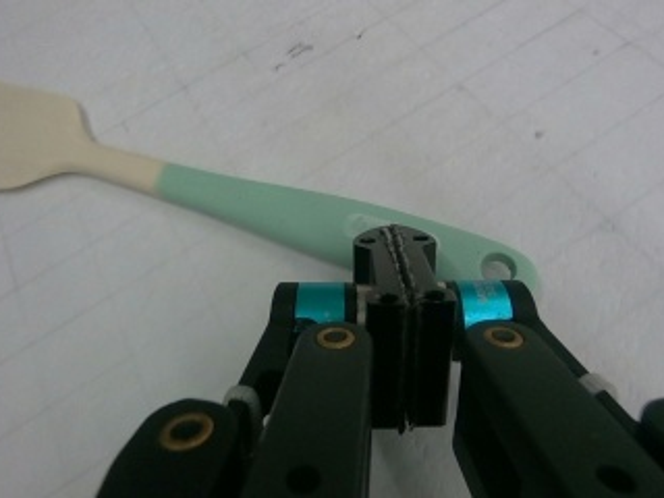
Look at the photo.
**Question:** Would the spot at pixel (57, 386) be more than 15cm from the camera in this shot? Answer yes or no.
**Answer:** No

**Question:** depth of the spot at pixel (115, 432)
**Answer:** 10.9cm

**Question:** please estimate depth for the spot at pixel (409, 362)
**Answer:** 7.8cm

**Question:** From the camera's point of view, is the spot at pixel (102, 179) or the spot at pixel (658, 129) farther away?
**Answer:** The spot at pixel (102, 179)

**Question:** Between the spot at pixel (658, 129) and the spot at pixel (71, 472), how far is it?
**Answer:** 17.0cm

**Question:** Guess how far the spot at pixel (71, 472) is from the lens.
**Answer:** 10.6cm

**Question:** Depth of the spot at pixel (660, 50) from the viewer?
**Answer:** 12.8cm

